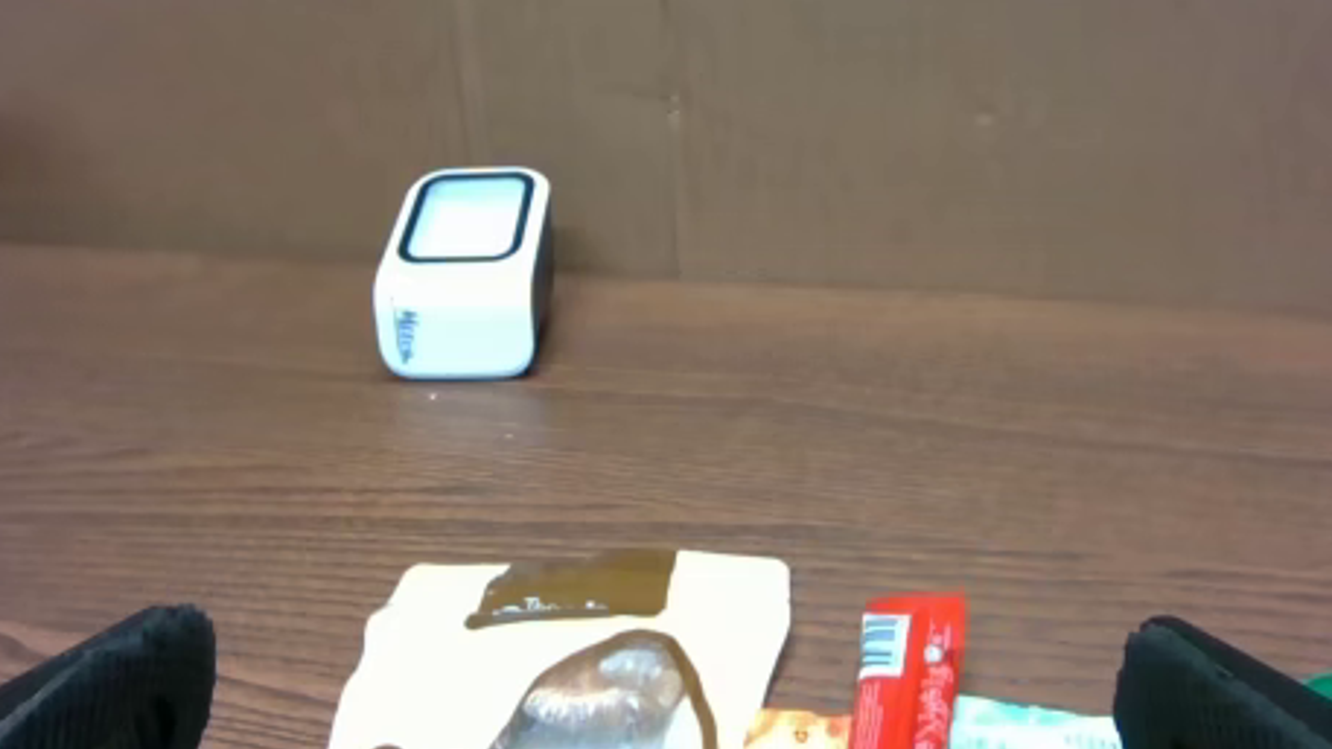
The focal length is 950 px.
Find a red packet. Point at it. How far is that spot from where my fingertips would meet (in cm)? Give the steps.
Where the fingertips would meet: at (668, 662), depth ≈ 9.5 cm
Red packet: at (916, 622), depth ≈ 29.7 cm
Ahead = object depth - fingertip depth = 29.7 - 9.5 = 20.2 cm
Right of the fingertips ≈ 7.8 cm
Down from the fingertips ≈ 6.2 cm
Straight-line distance = √(ahead² + right² + down²) = √(20.2² + 7.8² + 6.2²) = 22.5 cm
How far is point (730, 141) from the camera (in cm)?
60.8
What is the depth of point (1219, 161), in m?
0.536
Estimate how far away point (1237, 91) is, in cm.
51.8
